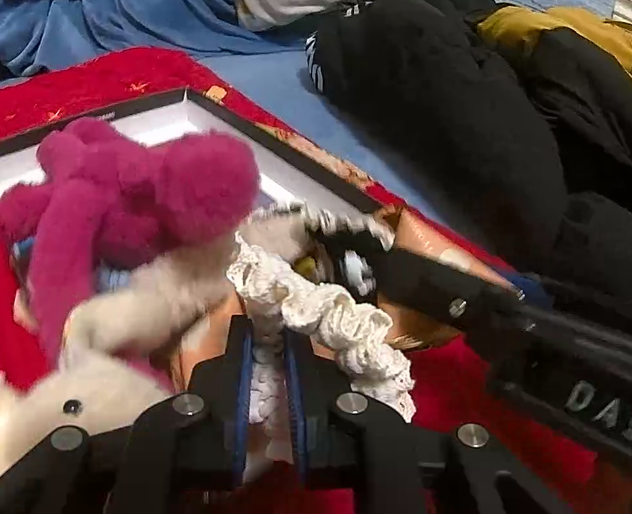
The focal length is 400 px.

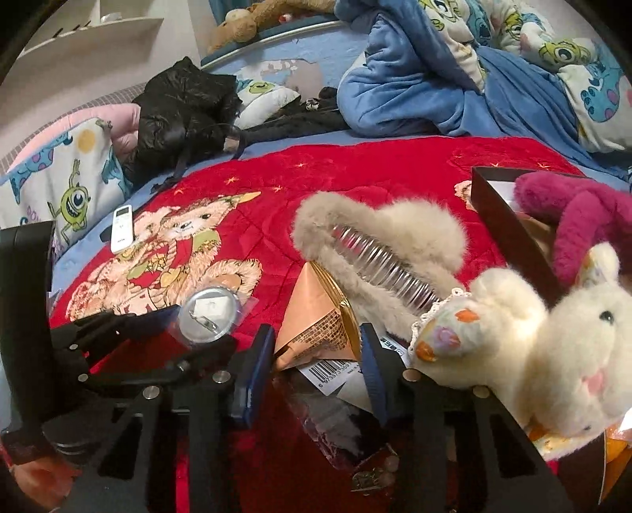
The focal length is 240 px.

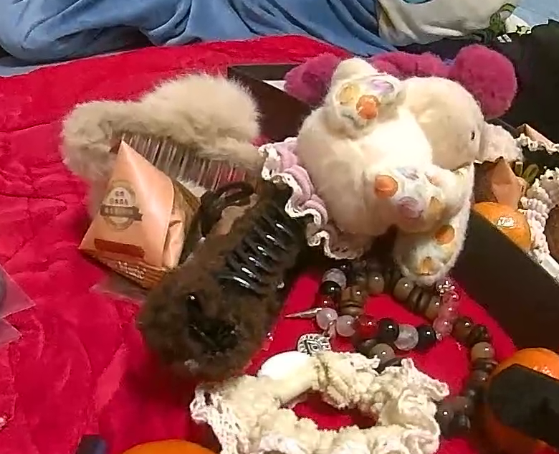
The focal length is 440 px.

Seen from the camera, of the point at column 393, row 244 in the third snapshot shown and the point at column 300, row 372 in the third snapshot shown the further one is the point at column 393, row 244 in the third snapshot shown.
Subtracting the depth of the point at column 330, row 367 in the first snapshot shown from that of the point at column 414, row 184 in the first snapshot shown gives 29.0 cm.
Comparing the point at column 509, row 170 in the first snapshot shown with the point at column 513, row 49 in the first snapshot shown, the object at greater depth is the point at column 513, row 49 in the first snapshot shown.
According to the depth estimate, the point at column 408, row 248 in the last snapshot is 18.7 cm from the camera.
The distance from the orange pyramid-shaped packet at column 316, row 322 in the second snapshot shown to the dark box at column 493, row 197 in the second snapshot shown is 18.0 cm.
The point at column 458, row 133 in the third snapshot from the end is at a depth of 29.9 cm.
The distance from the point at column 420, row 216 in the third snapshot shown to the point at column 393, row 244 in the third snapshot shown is 3.6 cm.
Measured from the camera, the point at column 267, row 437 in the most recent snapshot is 9.0 cm away.
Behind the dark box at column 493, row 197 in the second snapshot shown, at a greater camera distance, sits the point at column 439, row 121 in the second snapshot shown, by 29.4 cm.
